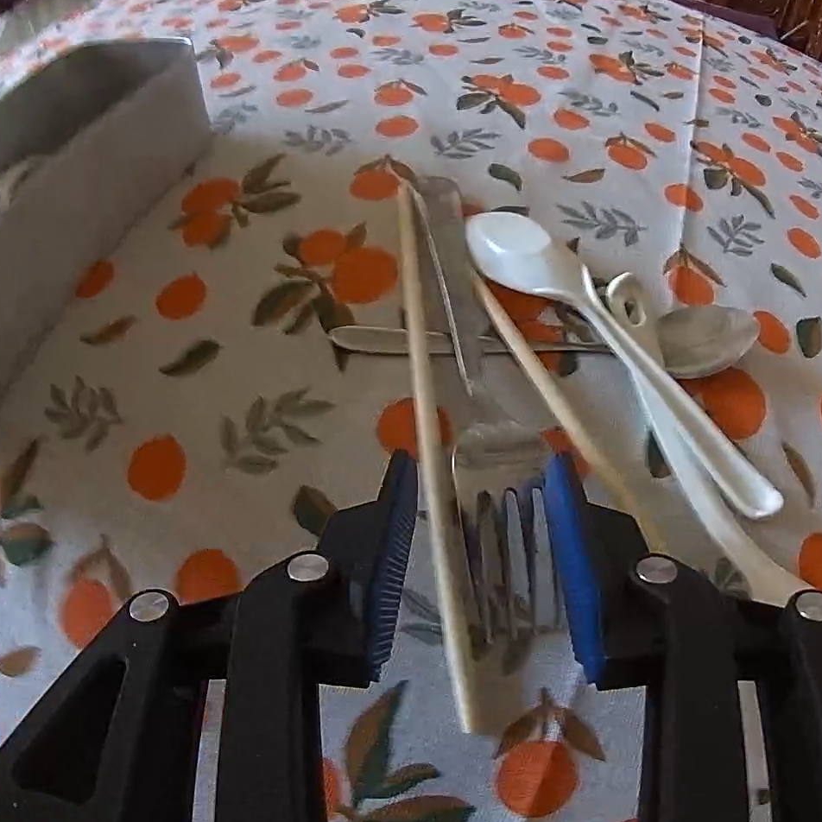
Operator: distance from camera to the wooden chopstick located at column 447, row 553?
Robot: about 13.1 cm
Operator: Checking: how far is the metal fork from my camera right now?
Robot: about 14.9 cm
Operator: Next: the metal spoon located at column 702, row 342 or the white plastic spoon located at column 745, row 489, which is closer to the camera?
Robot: the white plastic spoon
